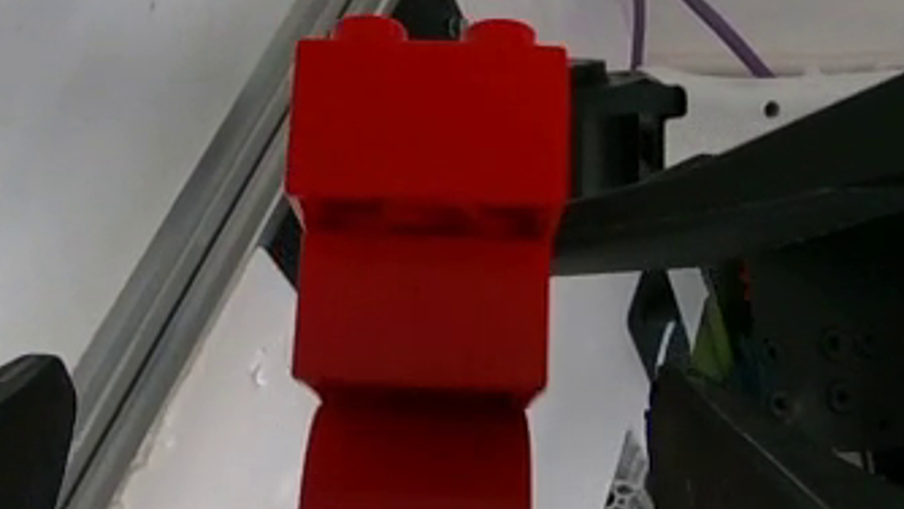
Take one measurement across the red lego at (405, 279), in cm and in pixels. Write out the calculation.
Actual span: about 3.1 cm
Edges: (302, 275), (549, 285)
Span in the image = sqrt((549 - 302)^2 + (285 - 275)^2) = 247 px
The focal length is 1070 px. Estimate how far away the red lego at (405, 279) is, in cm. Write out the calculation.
Depth = focal length * actual span / span in the image = 1070 * 3.1 / 247 = 13.4 cm
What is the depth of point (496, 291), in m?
0.13
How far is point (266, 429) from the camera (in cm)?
48.2
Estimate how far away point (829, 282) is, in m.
0.19
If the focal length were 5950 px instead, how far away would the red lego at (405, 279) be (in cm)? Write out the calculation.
Depth = focal length * actual span / span in the image = 5950 * 3.1 / 247 = 74.7 cm
